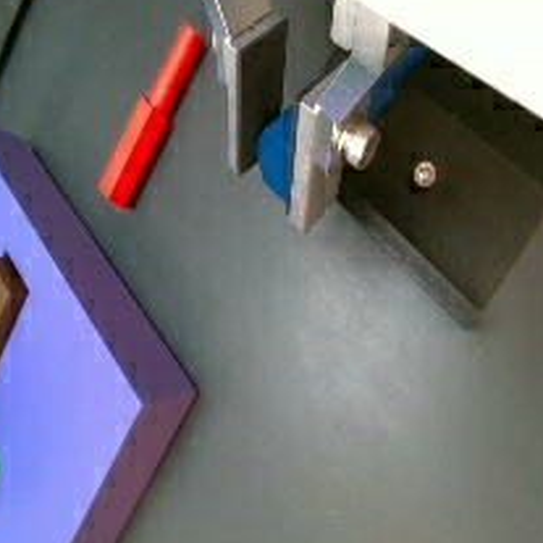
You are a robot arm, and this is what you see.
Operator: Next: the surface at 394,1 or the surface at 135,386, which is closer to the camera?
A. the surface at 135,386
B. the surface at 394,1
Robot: B. the surface at 394,1
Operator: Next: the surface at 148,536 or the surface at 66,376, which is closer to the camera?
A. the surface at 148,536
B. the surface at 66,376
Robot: B. the surface at 66,376
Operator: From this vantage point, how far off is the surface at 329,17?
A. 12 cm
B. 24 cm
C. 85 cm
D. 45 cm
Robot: B. 24 cm
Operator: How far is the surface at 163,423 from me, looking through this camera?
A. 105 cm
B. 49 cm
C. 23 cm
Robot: C. 23 cm
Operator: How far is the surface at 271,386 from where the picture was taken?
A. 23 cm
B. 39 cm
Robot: A. 23 cm
